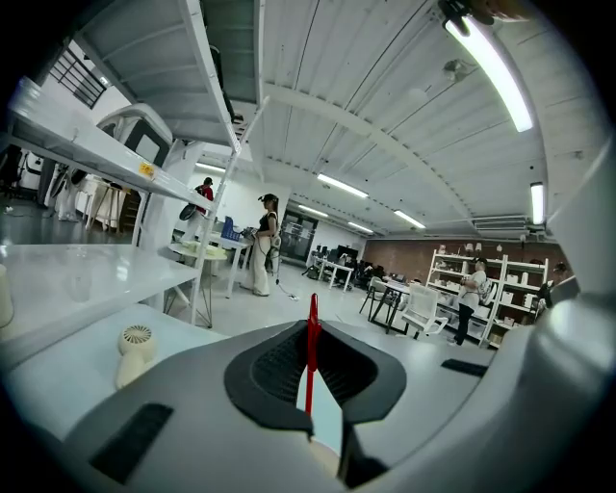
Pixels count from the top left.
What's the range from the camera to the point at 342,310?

2.67 meters

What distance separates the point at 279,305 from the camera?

2.12 meters

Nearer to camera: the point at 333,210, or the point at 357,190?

The point at 357,190

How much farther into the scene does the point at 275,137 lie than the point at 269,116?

0.57 meters

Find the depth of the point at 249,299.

1.98 meters

